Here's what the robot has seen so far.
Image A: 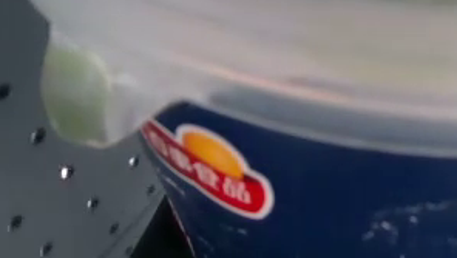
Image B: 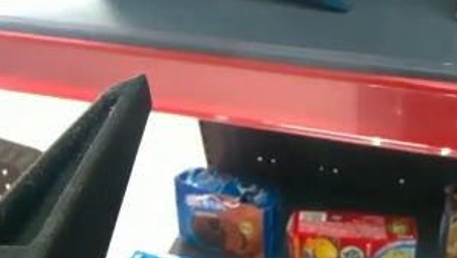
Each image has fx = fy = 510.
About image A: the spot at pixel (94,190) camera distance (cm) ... 23
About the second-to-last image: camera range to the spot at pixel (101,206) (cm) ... 24
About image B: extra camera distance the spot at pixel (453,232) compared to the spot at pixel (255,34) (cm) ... 25
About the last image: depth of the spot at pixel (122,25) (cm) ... 37
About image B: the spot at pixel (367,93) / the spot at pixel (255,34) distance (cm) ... 9
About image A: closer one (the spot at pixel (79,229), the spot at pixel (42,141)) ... spot at pixel (42,141)
